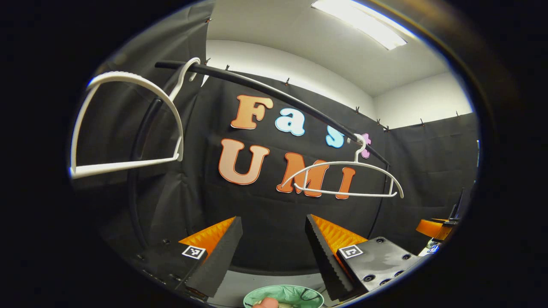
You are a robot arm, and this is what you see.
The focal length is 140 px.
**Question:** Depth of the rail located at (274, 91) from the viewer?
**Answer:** 0.219 m

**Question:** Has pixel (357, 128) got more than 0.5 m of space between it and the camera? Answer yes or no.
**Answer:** Yes

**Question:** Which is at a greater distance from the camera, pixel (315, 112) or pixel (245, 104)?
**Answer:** Pixel (245, 104)

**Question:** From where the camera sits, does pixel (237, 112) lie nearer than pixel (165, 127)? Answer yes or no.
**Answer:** No

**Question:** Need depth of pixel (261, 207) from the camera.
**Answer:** 0.838 m

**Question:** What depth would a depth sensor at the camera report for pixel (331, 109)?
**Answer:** 1.059 m

